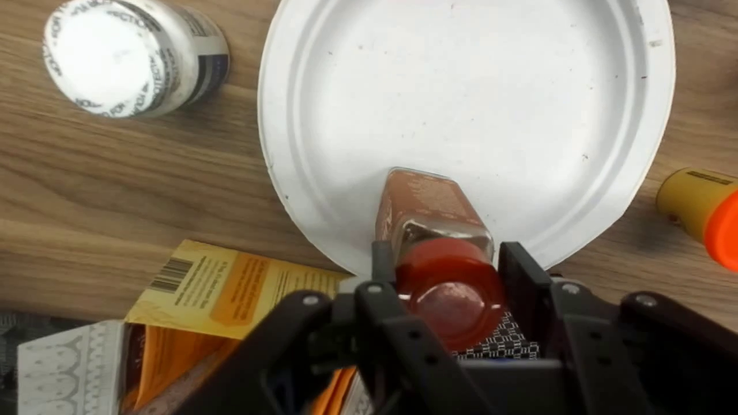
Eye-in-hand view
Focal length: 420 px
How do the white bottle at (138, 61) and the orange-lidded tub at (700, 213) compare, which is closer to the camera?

the white bottle

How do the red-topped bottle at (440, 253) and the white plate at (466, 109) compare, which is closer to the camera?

the red-topped bottle

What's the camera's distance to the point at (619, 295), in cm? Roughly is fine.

around 30 centimetres

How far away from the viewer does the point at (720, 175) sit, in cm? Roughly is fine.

around 24 centimetres

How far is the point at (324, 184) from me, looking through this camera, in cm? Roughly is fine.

around 25 centimetres

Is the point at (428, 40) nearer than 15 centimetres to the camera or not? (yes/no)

no

